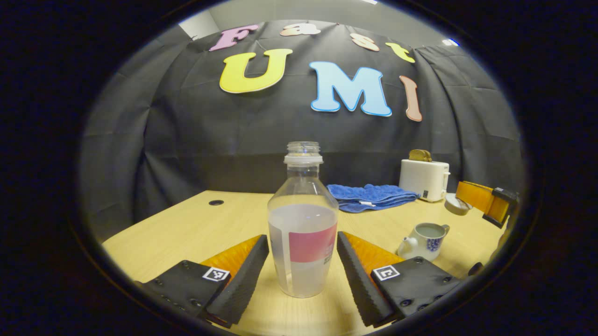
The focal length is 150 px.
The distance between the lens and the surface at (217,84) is 19.8 inches.
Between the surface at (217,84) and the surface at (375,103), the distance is 29.0 inches.
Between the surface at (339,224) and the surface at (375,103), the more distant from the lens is the surface at (375,103).
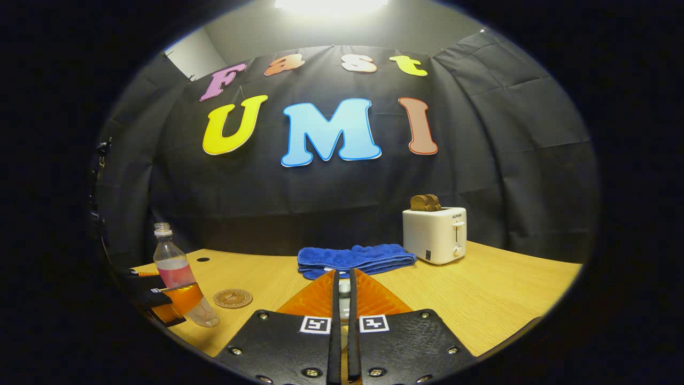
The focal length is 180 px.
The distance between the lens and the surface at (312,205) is 25.2 inches.
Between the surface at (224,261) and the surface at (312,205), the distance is 17.6 inches.
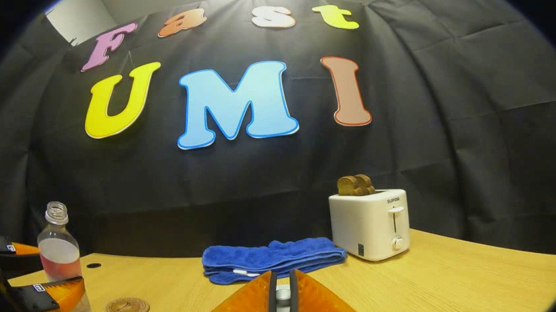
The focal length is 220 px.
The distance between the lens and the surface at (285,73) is 29.9 inches.
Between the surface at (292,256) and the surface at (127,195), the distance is 22.8 inches.
